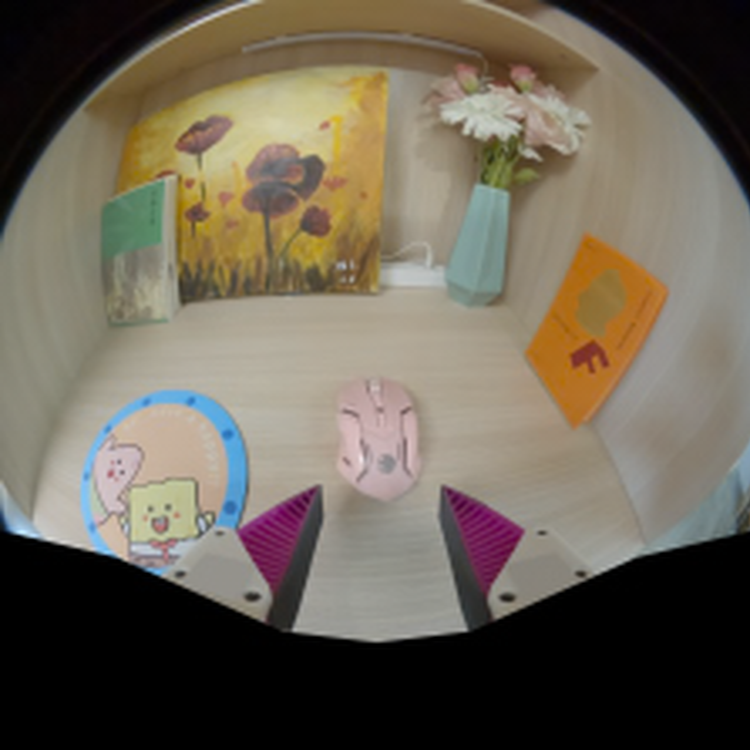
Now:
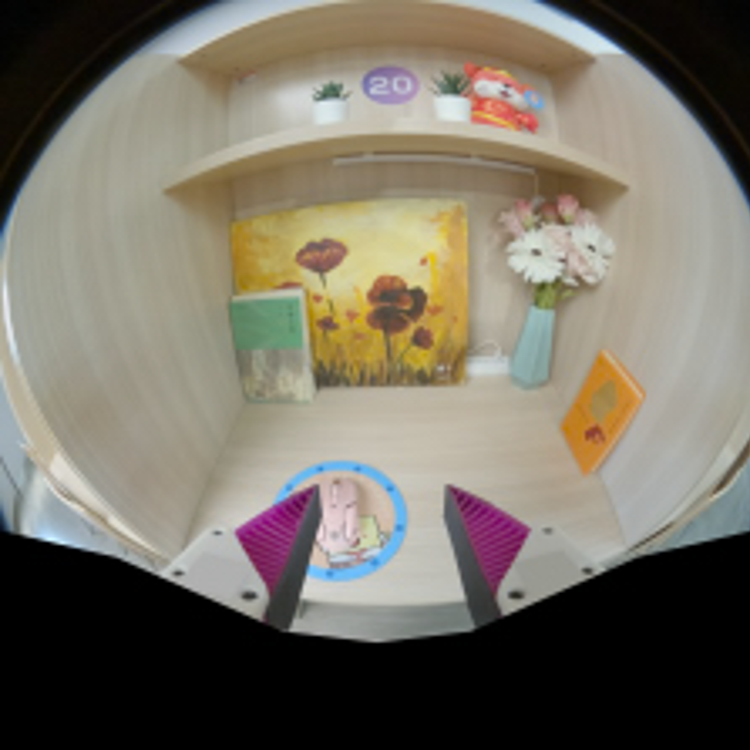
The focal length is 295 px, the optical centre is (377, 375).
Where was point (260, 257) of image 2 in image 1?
[144, 152]
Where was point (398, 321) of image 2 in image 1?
[283, 199]
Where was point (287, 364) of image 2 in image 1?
[145, 269]
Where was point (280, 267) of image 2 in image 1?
[159, 157]
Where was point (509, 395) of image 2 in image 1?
[445, 310]
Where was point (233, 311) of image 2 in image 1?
[105, 214]
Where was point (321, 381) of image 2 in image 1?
[186, 292]
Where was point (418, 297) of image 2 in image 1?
[313, 168]
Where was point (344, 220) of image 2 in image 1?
[236, 95]
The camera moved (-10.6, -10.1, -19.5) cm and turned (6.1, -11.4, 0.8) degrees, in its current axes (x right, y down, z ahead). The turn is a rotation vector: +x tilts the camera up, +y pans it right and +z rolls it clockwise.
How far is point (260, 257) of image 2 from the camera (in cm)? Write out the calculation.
Match in image 1: (144, 152)
Lens distortion: too large to triangulate
Depth: about 55.4 cm
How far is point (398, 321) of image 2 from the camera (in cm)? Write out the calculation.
Match in image 1: (283, 199)
Lens distortion: too large to triangulate
Depth: about 59.2 cm
